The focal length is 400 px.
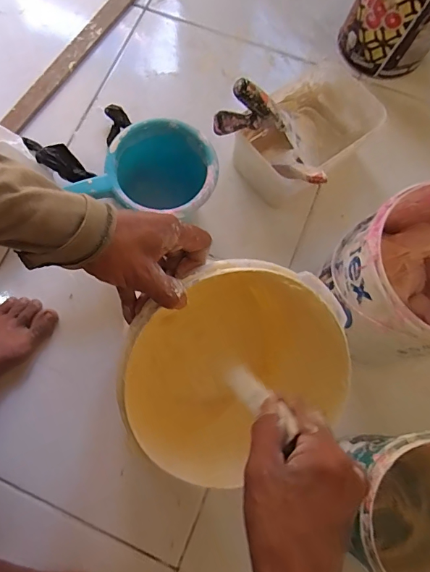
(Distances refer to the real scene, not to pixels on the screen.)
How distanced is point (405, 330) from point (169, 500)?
0.351m

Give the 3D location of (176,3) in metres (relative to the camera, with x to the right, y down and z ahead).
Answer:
(-0.080, -0.535, 0.767)

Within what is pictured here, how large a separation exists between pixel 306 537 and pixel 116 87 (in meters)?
0.704

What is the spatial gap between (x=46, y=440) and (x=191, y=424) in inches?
8.52

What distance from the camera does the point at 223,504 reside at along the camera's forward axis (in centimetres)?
52.2

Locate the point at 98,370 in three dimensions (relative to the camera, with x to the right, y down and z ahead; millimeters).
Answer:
(-169, 120, 551)

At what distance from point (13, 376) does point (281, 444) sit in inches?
16.13

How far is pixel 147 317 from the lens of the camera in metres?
0.333

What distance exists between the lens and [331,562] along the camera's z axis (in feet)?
0.794

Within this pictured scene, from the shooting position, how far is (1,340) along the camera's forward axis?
513 millimetres

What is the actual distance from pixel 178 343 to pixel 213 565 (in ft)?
0.906

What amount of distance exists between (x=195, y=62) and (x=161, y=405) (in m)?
0.600

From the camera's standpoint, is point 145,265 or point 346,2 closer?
point 145,265

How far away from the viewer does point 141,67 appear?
2.335 ft

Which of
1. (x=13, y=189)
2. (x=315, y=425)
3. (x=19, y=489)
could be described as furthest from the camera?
(x=19, y=489)

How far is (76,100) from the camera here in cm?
66.6

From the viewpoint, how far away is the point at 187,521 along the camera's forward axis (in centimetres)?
51.8

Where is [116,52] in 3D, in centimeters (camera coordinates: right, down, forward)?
(-18.3, -41.9, 70.8)

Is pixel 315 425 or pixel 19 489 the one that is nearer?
pixel 315 425

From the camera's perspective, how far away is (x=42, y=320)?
0.543 meters

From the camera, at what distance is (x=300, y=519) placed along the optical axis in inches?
9.71

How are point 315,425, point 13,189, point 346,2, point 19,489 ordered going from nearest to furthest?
point 13,189, point 315,425, point 19,489, point 346,2
